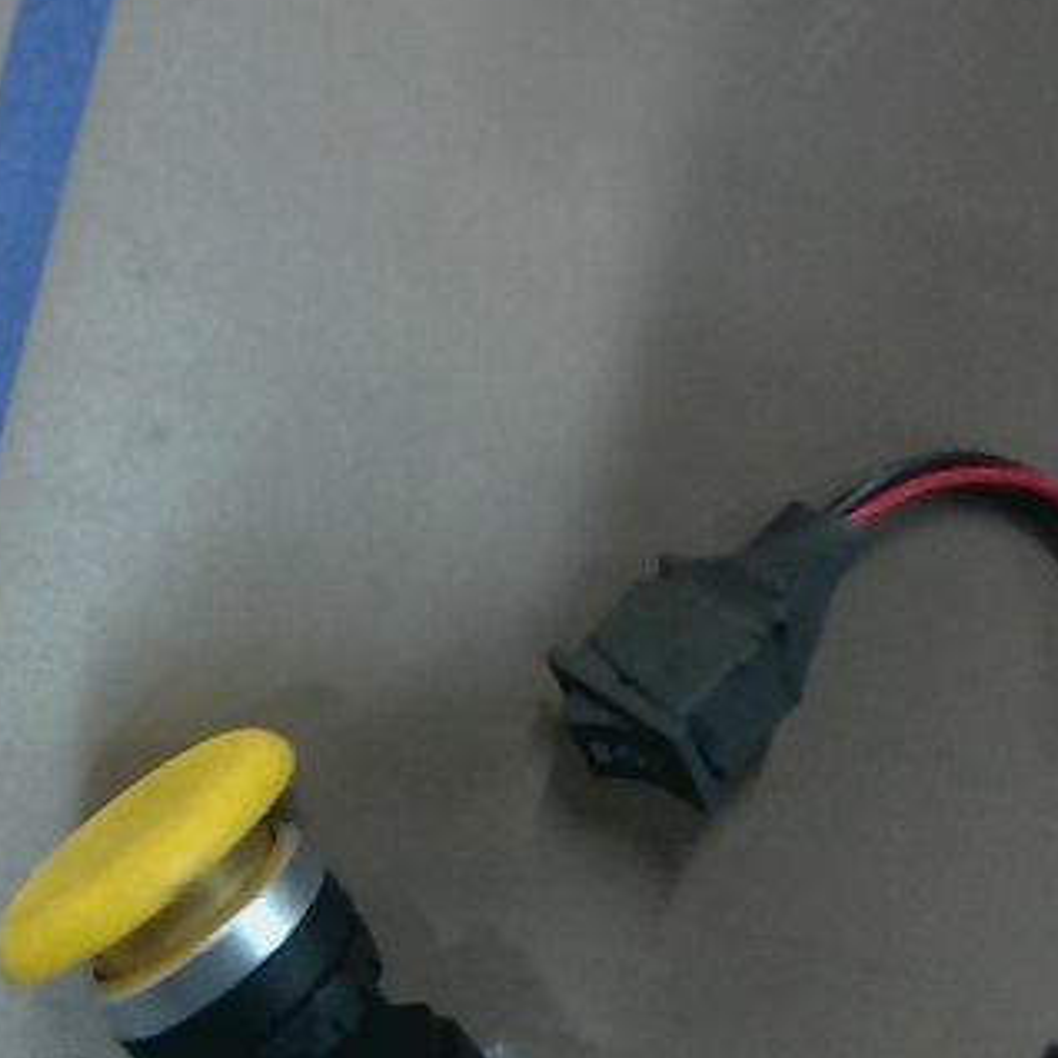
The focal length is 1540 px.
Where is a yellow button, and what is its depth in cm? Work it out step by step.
Position in the image: (177, 816)
Endpoints: (3, 966), (279, 736)
Size in the image = sqrt((279 - 3)^2 + (966 - 736)^2) = 359 px
Actual size: about 3.8 cm
Depth = focal length * actual size / size in the image = 1540 * 3.8 / 359 = 16.3 cm
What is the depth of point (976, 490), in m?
0.187
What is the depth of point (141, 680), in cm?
18.7
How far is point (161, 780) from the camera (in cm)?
17.6
